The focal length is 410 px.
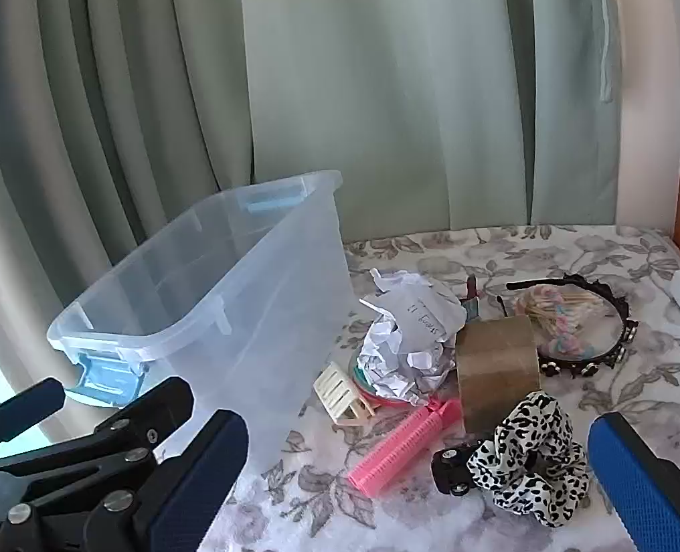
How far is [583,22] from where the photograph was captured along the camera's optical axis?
0.336 metres

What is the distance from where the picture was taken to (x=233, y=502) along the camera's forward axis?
292 millimetres

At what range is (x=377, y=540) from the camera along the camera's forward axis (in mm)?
232

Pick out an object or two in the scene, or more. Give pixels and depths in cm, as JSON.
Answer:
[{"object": "black headband", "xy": [581, 323], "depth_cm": 32.8}, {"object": "cream hair clip", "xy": [344, 397], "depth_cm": 32.7}, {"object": "brown tape roll", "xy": [498, 363], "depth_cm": 25.8}, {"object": "crumpled paper ball", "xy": [407, 336], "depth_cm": 28.6}, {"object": "black-and-white scrunchie", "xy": [531, 460], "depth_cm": 22.3}, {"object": "pink comb", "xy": [407, 447], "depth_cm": 28.4}]

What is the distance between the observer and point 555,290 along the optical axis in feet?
1.196

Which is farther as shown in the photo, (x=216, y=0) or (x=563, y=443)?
(x=216, y=0)

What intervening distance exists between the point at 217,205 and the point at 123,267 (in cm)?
16.4

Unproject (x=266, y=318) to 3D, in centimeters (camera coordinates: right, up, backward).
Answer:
(-5.9, -3.4, -32.4)

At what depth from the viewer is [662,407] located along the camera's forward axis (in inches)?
9.11

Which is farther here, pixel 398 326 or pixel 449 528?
pixel 398 326

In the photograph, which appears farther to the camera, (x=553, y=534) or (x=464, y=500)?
(x=464, y=500)

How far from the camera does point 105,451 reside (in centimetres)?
10.4

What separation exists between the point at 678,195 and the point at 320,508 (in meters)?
0.538

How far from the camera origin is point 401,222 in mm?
591

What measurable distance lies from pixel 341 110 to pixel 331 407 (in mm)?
363

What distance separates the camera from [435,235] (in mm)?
573

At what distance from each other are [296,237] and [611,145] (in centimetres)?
41.2

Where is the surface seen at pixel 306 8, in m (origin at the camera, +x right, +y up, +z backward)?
(-0.055, 0.323, -0.420)
